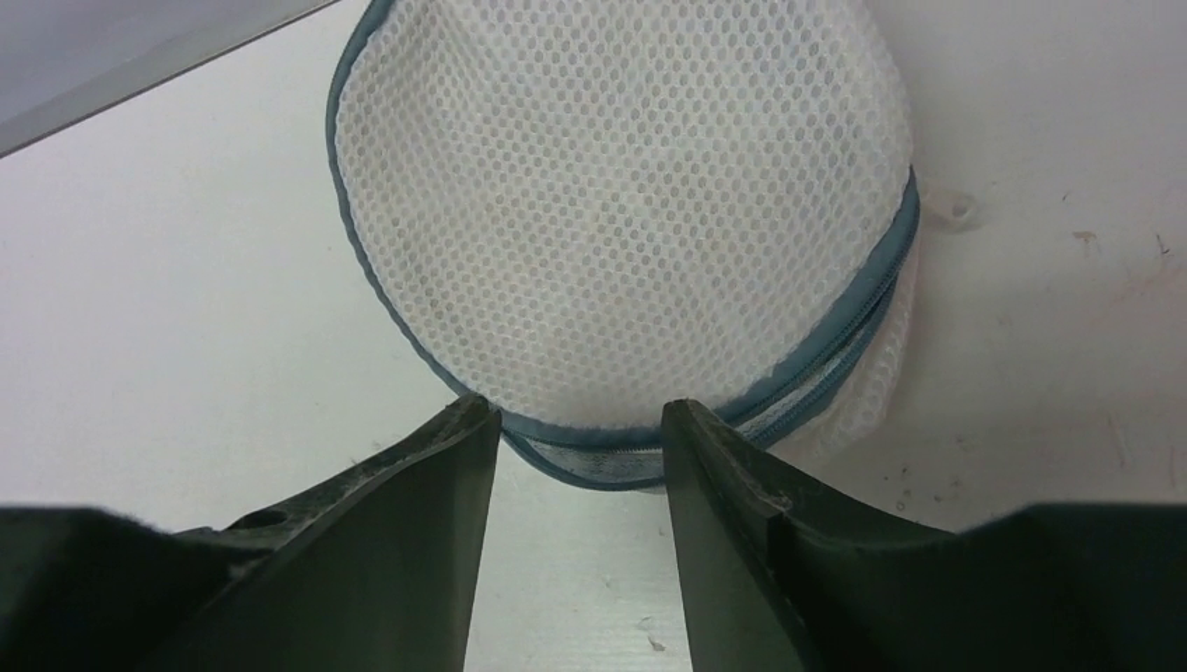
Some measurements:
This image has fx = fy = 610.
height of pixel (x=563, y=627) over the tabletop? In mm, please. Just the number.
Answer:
0
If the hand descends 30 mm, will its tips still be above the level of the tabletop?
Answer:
Yes.
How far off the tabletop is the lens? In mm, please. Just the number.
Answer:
195
